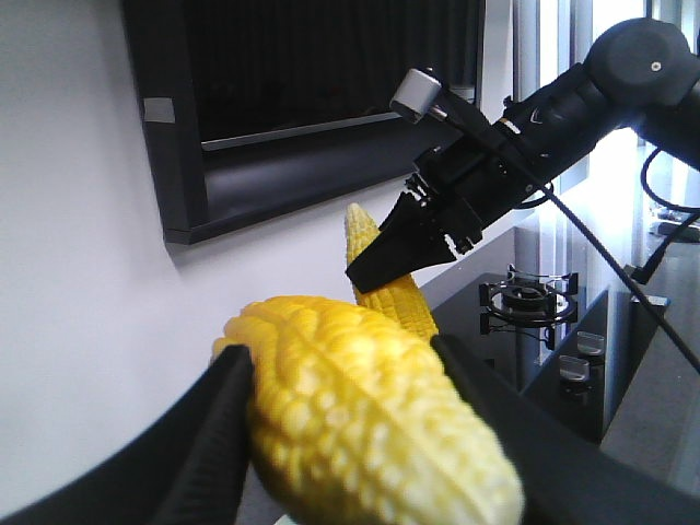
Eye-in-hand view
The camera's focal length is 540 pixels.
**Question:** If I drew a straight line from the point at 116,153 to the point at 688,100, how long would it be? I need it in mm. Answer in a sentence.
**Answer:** The direct distance between the point at 116,153 and the point at 688,100 works out to 597 mm.

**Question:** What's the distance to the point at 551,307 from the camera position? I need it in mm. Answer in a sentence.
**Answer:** The depth of the point at 551,307 is 1042 mm.

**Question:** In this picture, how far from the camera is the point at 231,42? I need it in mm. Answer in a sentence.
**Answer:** The depth at the point at 231,42 is 704 mm.

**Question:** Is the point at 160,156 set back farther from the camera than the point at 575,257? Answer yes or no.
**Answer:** No

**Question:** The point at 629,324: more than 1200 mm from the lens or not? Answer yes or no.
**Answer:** No

